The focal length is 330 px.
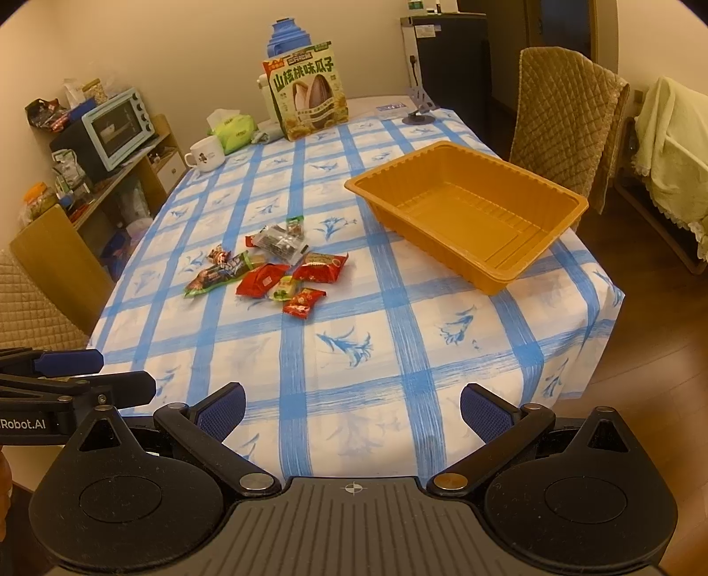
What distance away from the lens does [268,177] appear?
2.204 ft

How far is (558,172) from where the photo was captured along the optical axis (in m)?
0.83

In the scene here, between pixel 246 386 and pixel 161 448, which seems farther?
pixel 246 386

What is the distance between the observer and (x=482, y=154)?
1.463ft

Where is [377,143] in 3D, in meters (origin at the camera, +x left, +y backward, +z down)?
(-0.055, -0.689, -0.370)

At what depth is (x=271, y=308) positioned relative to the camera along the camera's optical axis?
0.40 m

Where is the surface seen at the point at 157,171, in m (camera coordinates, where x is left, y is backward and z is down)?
(0.899, -1.243, -0.621)

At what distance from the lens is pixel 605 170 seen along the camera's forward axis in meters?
0.69

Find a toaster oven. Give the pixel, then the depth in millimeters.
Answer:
(117, 126), 1060 millimeters

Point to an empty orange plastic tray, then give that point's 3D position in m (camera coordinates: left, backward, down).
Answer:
(469, 208), at (-0.176, -0.463, -0.146)

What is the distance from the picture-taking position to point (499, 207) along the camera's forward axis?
45.2 cm

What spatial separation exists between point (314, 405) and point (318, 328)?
0.09 m

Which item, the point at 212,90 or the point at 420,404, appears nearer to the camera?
the point at 420,404

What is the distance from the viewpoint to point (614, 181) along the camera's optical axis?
1.62 m

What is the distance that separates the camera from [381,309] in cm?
36.9

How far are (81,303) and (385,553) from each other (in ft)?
4.43

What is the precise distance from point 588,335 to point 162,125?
1.85m

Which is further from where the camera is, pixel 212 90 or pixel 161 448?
pixel 212 90

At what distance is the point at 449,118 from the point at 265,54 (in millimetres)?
996
